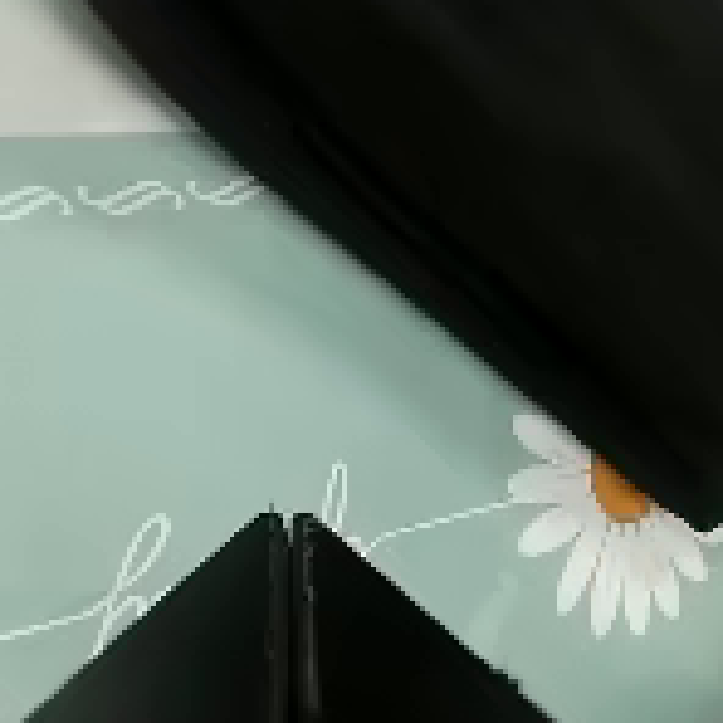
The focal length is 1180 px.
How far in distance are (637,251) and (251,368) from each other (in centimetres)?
16.8

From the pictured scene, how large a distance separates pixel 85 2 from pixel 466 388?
17.6cm

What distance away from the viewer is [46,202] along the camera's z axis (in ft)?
1.048

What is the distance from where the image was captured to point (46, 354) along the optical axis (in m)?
0.316

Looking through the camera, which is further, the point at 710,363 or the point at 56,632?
the point at 710,363

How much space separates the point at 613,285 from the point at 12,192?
8.78 inches

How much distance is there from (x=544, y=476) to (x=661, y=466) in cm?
5.8

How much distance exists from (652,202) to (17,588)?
0.274 metres

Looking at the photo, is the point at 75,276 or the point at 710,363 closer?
the point at 75,276

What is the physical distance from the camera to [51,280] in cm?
31.9

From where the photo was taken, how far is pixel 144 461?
33.1 cm

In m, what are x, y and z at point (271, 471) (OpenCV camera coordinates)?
(-0.027, 0.033, 0.356)

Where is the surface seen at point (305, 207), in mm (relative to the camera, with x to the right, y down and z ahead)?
(-18, -48, 368)

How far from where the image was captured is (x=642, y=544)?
0.453m

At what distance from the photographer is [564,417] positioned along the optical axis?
429mm

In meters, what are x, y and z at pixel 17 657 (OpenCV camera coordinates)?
(-0.091, 0.078, 0.306)

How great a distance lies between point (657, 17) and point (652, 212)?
0.075 meters

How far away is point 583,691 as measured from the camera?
42.9cm

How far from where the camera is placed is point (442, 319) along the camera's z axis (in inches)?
15.71

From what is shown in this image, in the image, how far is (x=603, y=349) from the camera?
1.432 ft
